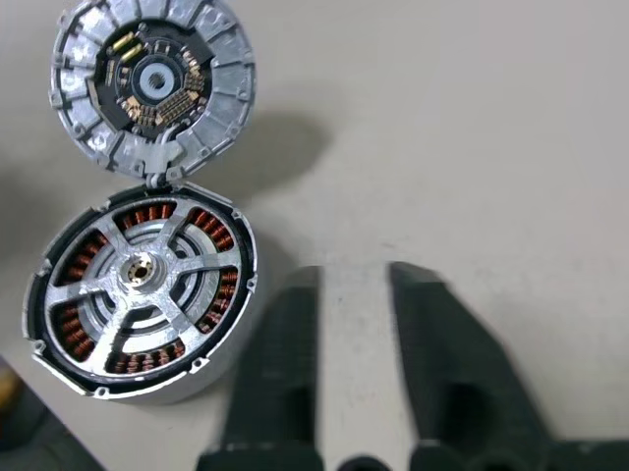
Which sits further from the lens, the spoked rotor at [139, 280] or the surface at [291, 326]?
The spoked rotor at [139, 280].
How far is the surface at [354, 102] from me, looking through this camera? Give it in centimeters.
About 23.1 centimeters.
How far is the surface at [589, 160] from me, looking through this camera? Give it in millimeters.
About 195 millimeters.
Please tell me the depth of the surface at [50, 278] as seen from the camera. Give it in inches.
About 6.0 inches.
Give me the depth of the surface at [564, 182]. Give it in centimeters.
About 19.1 centimeters.
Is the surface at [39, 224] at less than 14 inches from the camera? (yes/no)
Yes.
